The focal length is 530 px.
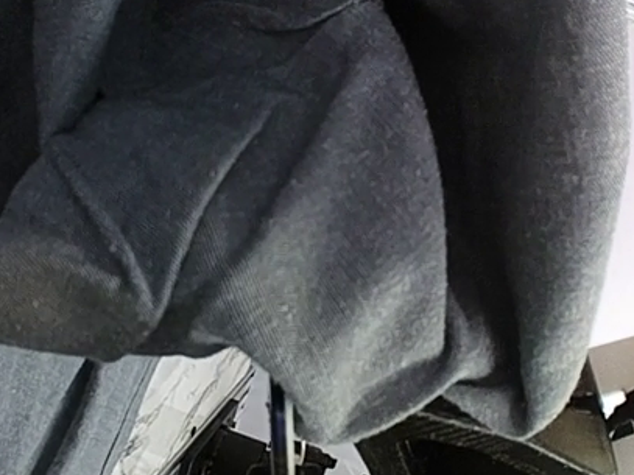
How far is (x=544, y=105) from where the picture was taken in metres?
0.07

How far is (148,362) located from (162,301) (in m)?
0.23

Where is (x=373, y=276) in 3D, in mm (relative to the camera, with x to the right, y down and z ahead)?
(8, 6, 74)

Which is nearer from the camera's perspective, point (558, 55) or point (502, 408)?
point (558, 55)

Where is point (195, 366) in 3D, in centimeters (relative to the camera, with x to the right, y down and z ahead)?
(-9.7, 10.5, 41.0)

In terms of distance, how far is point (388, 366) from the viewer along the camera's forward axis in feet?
0.26

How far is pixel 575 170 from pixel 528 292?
0.068 ft

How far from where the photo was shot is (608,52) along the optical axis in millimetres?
64

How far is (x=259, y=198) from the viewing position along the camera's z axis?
0.07m

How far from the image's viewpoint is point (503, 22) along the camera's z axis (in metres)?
0.07

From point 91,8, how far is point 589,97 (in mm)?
85

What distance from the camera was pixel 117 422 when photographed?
0.26 metres

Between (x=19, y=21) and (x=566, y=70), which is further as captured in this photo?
(x=19, y=21)

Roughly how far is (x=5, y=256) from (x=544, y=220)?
0.262 feet

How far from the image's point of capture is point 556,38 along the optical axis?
0.216 ft

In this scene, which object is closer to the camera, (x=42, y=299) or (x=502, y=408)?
(x=42, y=299)

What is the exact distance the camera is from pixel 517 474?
0.12m

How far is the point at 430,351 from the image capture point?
0.08 meters

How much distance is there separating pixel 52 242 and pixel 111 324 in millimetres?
14

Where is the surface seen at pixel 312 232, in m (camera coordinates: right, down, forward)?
(-0.001, -0.001, 0.072)

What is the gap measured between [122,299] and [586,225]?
6.9 centimetres
